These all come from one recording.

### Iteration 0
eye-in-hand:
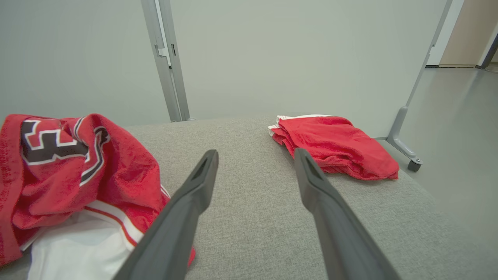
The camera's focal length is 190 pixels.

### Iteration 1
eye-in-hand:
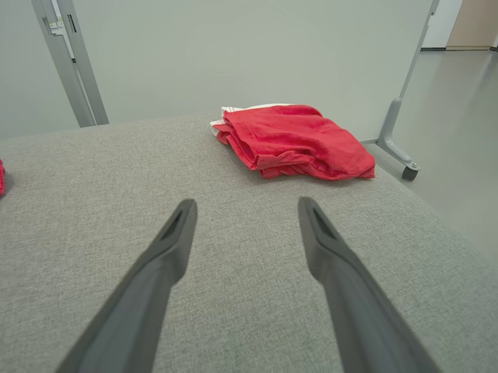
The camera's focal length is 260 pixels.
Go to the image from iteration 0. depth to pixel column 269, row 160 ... 0.31 m
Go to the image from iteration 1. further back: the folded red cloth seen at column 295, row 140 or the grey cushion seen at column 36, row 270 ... The folded red cloth

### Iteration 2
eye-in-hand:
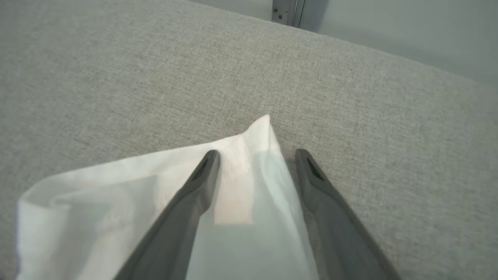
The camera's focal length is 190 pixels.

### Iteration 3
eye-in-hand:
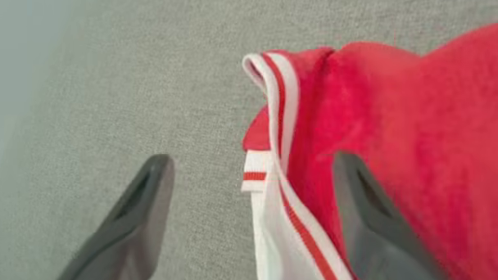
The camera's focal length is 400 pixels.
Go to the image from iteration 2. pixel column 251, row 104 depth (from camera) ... 0.12 m
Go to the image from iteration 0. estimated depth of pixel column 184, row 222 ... 0.07 m
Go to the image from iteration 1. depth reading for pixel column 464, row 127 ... 1.53 m
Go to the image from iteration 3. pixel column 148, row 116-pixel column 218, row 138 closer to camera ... Pixel column 218, row 138
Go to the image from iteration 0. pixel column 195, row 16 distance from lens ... 0.58 m
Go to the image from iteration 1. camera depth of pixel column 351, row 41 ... 0.76 m
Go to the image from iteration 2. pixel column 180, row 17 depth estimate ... 0.15 m
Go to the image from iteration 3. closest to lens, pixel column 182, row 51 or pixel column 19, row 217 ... Pixel column 182, row 51
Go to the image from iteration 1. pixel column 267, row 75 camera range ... 0.74 m
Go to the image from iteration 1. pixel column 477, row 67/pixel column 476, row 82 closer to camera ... Pixel column 476, row 82
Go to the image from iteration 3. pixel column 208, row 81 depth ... 0.25 m
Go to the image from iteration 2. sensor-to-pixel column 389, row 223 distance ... 0.10 m
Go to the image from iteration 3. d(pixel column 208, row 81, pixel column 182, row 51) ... 0.05 m
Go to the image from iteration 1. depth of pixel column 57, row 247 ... 0.20 m
